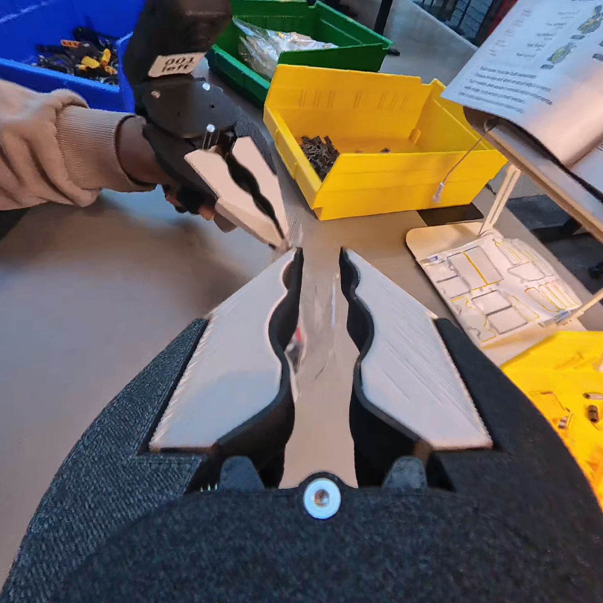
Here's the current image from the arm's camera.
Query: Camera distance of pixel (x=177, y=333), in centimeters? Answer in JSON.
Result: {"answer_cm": 30.0}
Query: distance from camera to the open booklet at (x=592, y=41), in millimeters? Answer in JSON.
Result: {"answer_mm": 221}
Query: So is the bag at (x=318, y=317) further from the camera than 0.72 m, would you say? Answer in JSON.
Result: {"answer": false}
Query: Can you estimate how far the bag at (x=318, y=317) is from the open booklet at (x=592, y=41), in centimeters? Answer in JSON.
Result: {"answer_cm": 31.1}
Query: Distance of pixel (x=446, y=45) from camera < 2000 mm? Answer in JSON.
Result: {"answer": false}
